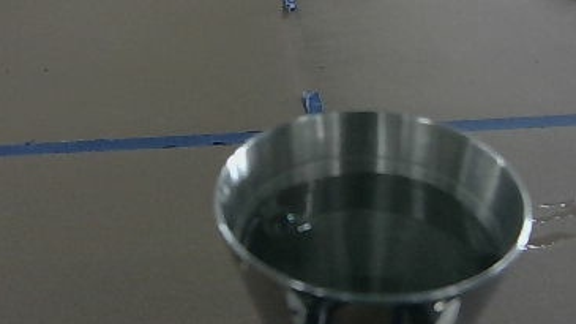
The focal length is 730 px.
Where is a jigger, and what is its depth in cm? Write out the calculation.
Pixel: (373, 264)
Edges: (260, 317), (527, 195)
Apparent size = sqrt((527 - 260)^2 + (317 - 195)^2) = 294 px
Actual size ≈ 5.2 cm
Distance from the camera = focal length * actual size / apparent size = 730 * 5.2 / 294 = 12.9 cm
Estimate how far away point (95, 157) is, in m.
0.335
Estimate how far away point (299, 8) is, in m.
0.501
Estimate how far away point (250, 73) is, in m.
0.412
